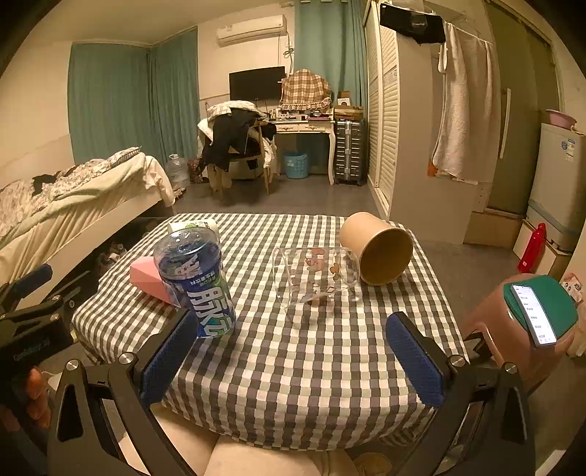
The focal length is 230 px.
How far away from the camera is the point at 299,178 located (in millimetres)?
2624

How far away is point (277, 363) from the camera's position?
0.667 feet

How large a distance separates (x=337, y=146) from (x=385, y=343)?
2309 mm

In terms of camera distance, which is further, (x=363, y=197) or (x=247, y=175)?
(x=247, y=175)

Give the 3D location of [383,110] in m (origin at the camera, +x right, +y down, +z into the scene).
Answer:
(0.769, -1.160, 1.567)

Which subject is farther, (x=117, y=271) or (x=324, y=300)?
(x=117, y=271)

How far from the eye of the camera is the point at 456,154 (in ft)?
3.110

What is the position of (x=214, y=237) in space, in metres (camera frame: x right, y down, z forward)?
(-0.079, -0.008, 0.216)

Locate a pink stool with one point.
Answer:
(513, 330)

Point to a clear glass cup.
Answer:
(318, 276)

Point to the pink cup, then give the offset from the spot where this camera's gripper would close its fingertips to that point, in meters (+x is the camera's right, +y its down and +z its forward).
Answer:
[147,278], offset (-0.194, 0.007, 0.121)

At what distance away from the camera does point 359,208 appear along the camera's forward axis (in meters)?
1.853

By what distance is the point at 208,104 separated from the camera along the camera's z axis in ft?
8.435

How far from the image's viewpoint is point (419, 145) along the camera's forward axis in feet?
3.402

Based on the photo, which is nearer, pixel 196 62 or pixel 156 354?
pixel 156 354

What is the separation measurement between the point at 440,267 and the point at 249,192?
6.180ft

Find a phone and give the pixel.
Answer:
(533, 315)

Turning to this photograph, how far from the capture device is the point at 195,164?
265.5 cm

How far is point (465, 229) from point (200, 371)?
166.3 centimetres

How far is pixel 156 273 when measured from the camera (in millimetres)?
243

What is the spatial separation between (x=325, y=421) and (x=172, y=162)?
2.961 m
